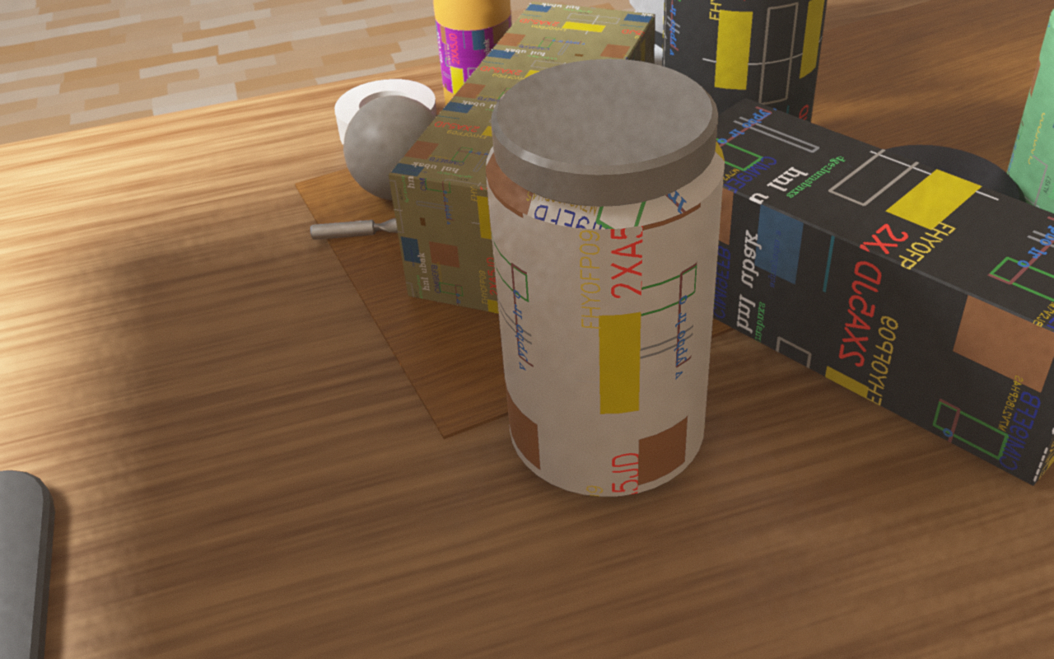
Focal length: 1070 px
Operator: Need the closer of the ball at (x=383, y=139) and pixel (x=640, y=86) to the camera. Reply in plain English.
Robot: Pixel (x=640, y=86) is nearer.
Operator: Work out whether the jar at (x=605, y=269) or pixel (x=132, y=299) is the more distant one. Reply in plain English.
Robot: Pixel (x=132, y=299), it's more distant.
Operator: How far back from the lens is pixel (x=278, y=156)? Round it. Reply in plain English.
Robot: 64 cm.
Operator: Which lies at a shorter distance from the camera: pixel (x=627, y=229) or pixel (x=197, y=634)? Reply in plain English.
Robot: It looks like pixel (x=627, y=229) is nearer.
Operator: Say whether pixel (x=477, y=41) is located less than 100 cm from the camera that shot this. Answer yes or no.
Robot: Yes.
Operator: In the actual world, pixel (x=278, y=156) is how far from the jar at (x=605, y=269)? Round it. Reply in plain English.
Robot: It's about 36 cm.
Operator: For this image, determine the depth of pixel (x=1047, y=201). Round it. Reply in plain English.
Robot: I'd estimate 51 cm.
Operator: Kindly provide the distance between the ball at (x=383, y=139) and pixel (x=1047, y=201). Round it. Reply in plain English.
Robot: About 33 cm apart.
